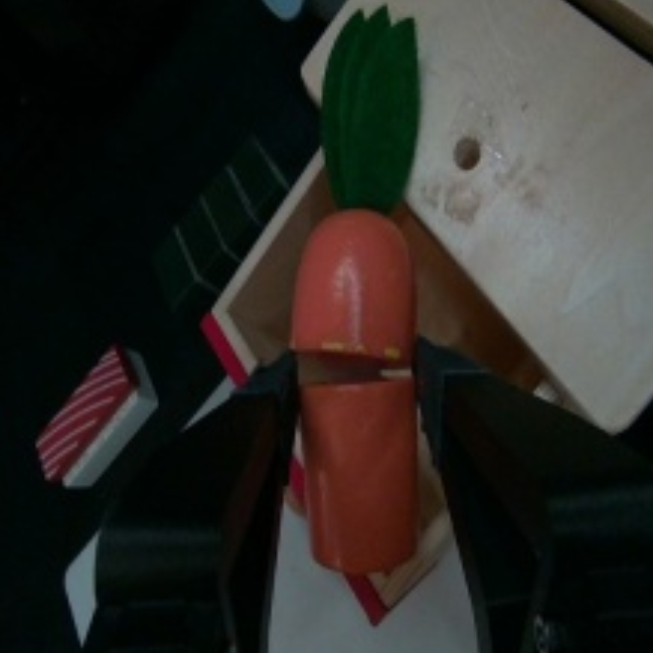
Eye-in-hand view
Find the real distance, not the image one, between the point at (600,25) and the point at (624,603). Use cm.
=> approx. 14.1cm
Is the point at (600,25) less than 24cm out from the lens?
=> yes
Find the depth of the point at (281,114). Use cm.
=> approx. 32.6cm
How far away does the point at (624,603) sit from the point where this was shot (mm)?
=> approx. 69mm
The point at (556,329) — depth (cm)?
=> approx. 13.3cm
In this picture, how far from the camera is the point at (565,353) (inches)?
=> approx. 5.2in
